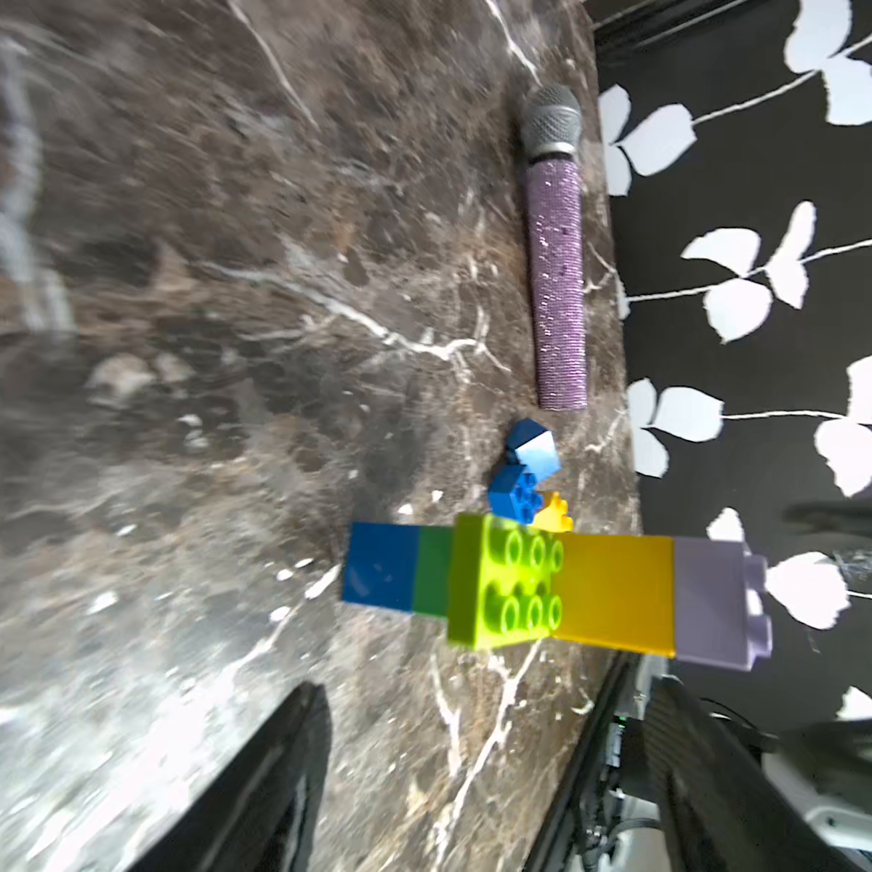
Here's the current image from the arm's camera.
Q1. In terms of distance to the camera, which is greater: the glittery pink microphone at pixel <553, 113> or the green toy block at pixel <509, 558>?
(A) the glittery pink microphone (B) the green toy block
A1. (A)

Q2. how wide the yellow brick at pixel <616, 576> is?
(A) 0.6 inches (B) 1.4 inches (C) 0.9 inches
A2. (B)

